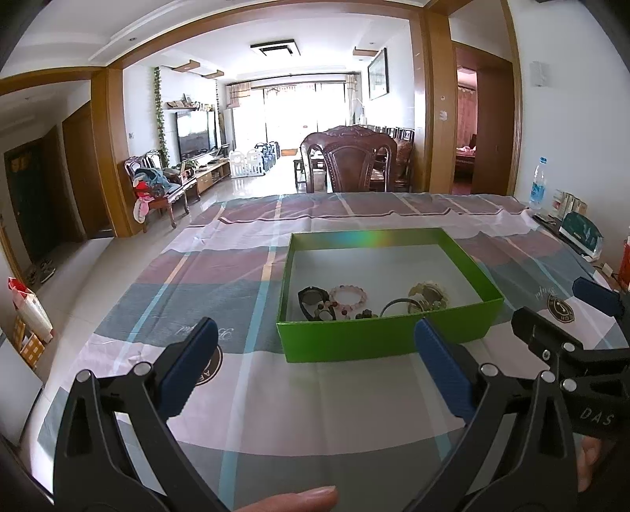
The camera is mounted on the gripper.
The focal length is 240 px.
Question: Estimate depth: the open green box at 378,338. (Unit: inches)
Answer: 9.7 inches

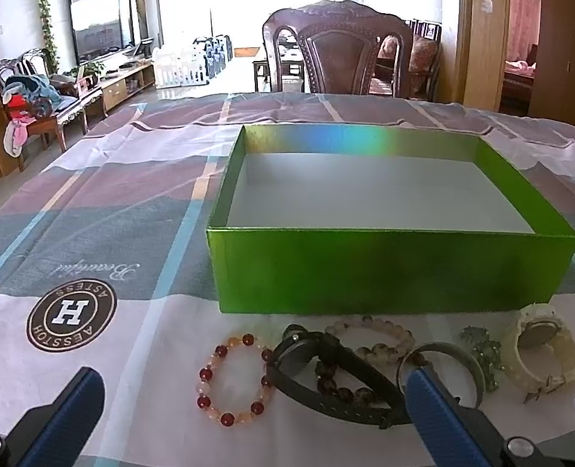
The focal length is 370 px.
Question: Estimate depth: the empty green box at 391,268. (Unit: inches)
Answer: 9.1 inches

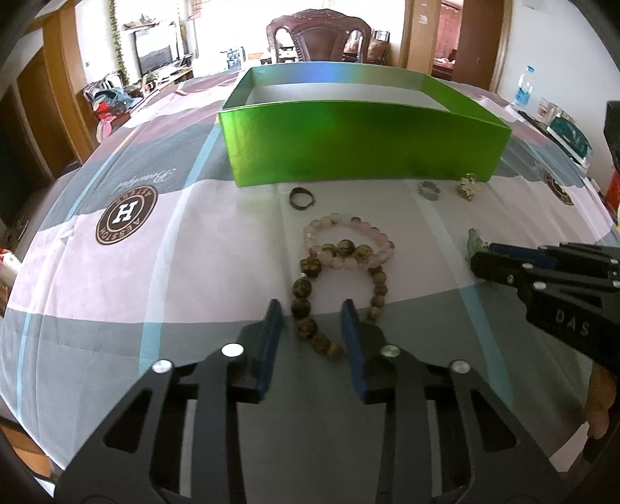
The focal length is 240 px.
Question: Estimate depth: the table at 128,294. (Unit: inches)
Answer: 5.2 inches

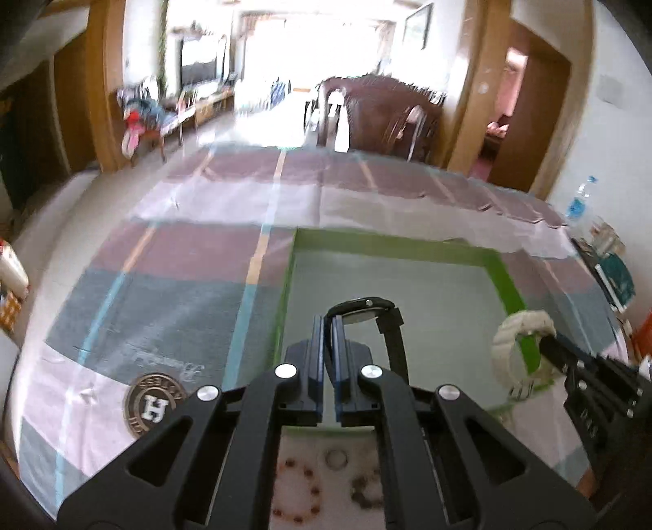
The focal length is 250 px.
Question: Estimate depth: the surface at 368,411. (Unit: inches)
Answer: 2.5 inches

